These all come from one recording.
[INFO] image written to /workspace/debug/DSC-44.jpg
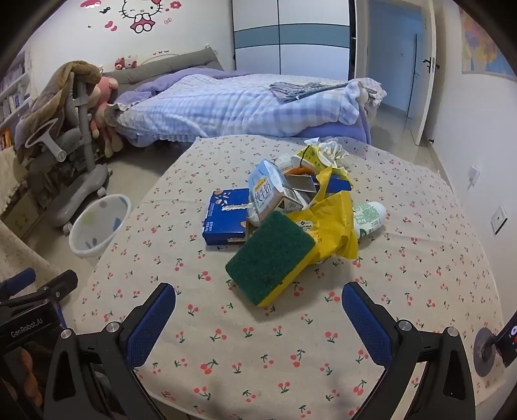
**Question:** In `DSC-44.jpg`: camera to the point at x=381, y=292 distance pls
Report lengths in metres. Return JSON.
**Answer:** {"answer_m": 0.202}

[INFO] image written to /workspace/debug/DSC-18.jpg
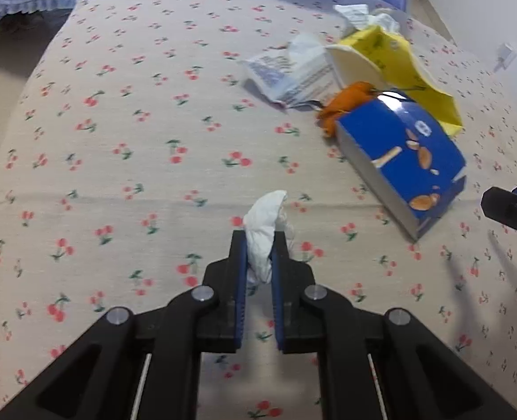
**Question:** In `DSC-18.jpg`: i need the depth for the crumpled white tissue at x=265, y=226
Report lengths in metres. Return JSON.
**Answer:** {"answer_m": 0.121}

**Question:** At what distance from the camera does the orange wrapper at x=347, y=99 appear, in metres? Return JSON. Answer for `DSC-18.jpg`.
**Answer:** {"answer_m": 0.190}

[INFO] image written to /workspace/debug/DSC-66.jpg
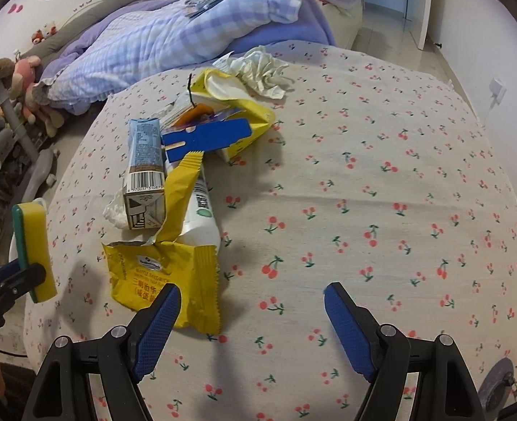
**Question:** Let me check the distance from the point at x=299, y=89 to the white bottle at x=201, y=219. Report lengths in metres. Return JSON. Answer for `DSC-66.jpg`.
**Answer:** {"answer_m": 0.224}

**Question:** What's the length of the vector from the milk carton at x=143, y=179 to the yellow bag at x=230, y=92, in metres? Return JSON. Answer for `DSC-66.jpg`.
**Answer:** {"answer_m": 0.110}

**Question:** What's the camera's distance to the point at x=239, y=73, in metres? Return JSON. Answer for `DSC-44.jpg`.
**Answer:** {"answer_m": 1.562}

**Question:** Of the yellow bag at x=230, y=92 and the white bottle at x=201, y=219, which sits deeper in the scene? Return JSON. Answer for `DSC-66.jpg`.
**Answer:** {"answer": "yellow bag"}

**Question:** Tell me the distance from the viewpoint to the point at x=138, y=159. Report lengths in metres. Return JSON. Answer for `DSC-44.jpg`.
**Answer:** {"answer_m": 1.239}

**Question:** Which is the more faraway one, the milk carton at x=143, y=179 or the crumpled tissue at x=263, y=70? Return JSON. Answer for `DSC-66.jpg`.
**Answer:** {"answer": "crumpled tissue"}

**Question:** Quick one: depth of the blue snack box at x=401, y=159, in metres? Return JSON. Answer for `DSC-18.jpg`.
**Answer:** {"answer_m": 0.169}

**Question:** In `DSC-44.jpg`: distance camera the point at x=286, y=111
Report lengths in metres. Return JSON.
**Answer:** {"answer_m": 0.440}

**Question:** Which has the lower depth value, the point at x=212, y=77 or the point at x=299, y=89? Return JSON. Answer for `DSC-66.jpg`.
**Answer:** {"answer": "point at x=212, y=77"}

